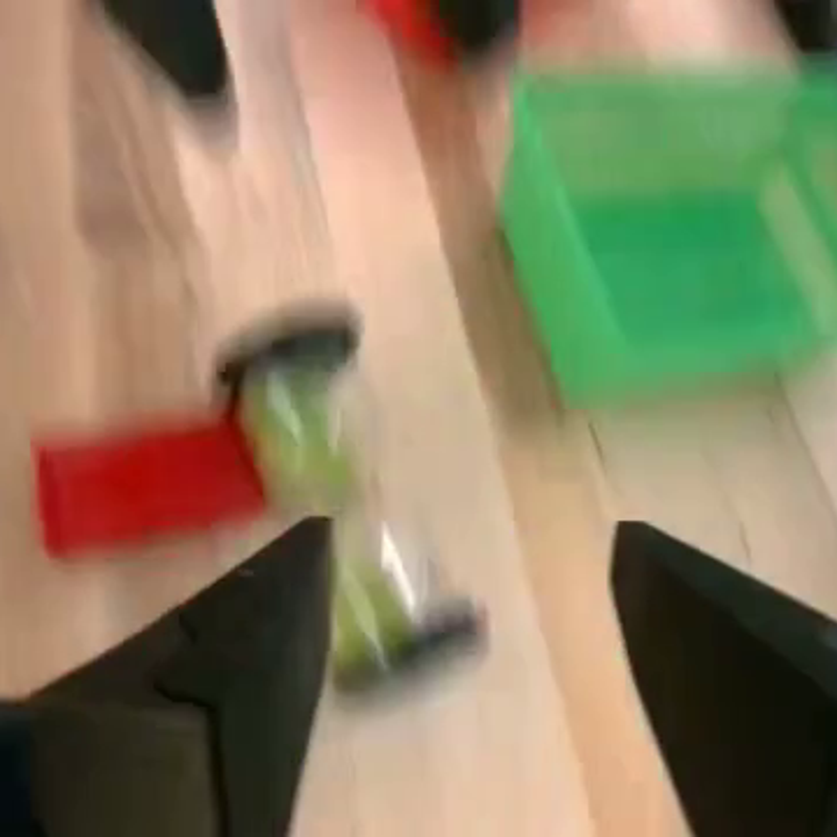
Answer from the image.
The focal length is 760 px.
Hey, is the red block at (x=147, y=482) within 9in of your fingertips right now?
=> Yes
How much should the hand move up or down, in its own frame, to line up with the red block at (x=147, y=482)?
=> Down by 1.5in
